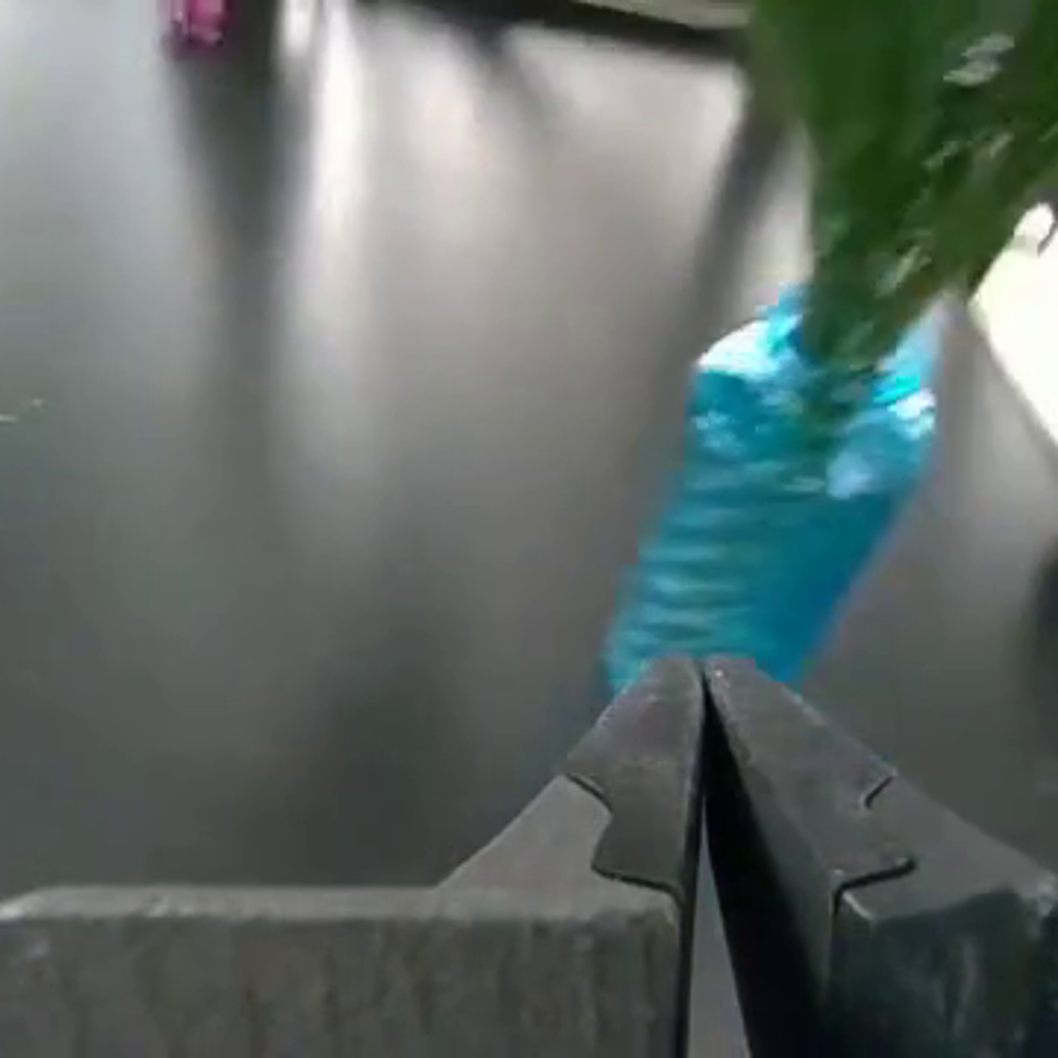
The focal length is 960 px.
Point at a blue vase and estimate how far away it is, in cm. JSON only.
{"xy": [806, 430], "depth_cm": 18.5}
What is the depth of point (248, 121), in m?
0.432
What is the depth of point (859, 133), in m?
0.142
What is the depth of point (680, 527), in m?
0.214
